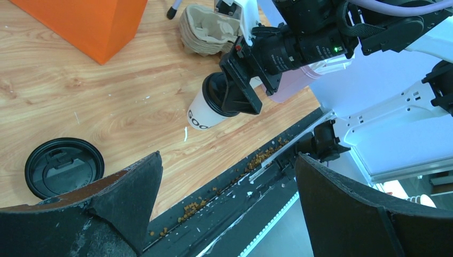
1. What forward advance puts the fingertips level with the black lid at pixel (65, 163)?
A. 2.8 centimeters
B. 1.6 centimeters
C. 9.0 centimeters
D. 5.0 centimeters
C
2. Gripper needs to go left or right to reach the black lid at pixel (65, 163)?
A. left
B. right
A
